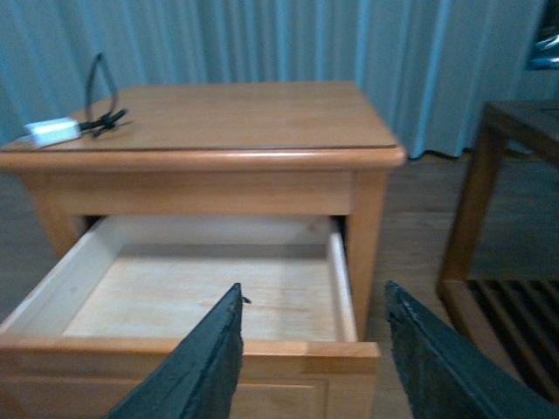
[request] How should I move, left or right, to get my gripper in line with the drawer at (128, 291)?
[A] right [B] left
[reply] [B]
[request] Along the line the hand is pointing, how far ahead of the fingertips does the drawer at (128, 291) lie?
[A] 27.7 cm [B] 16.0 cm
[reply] [A]
